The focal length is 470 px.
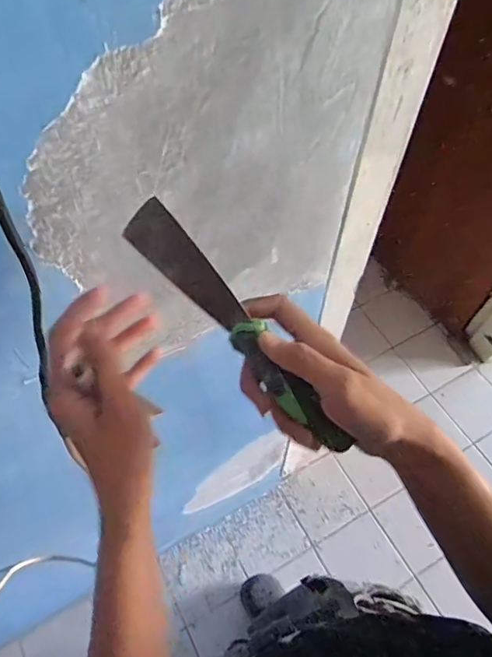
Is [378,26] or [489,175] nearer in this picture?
[378,26]

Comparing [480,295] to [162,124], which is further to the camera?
[480,295]

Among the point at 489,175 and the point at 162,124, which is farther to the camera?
the point at 489,175

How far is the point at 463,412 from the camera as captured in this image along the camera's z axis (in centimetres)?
156.6

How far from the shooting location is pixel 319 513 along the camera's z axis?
4.532ft

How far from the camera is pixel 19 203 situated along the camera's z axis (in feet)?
0.849

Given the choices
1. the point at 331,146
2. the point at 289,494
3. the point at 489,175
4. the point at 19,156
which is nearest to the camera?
the point at 19,156

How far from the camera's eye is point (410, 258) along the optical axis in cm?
162.1

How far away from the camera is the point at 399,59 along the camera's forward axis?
32.6 cm

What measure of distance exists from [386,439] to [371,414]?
1.8 centimetres

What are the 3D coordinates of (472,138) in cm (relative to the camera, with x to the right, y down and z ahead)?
(60.0, -50.2, 125.7)

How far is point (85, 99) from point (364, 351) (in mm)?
1555

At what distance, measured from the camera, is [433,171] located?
55.84 inches

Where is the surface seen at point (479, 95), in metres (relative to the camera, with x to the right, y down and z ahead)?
(0.579, -0.579, 1.179)

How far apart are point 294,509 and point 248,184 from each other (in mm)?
1238

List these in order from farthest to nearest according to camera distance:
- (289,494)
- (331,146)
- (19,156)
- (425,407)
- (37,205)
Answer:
(425,407), (289,494), (331,146), (37,205), (19,156)

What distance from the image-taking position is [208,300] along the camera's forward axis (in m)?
0.295

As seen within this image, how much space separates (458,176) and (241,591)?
1304 mm

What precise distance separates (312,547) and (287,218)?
120.2 cm

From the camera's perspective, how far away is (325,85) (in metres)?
0.305

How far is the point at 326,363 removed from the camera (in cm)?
27.3

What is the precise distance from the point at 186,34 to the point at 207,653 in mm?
1385

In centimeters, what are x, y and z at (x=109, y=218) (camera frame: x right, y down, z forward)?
(-8.8, -7.1, 30.2)
